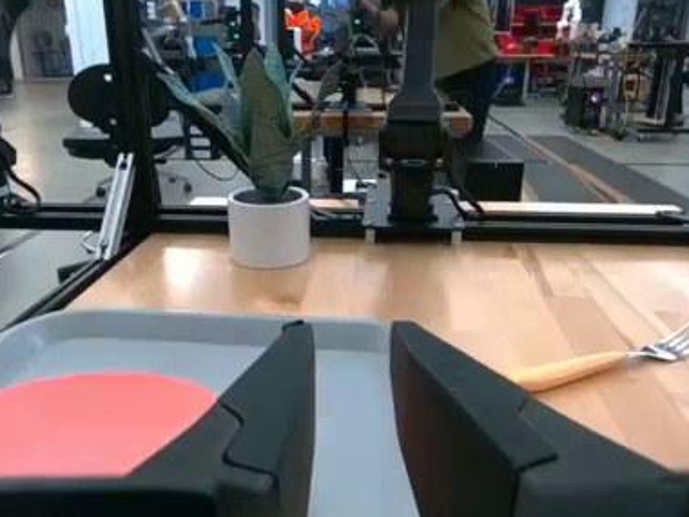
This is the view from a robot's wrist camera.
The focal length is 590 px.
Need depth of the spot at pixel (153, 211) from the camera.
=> Roughly 80.2 cm.
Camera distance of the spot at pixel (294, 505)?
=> It's 6.9 cm away.
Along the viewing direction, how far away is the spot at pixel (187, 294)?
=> I'd say 59.7 cm.
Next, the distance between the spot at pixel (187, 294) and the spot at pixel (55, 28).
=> It's about 492.7 cm.
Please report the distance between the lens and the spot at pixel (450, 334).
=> Around 52.1 cm.
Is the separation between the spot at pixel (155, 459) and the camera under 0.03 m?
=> No.
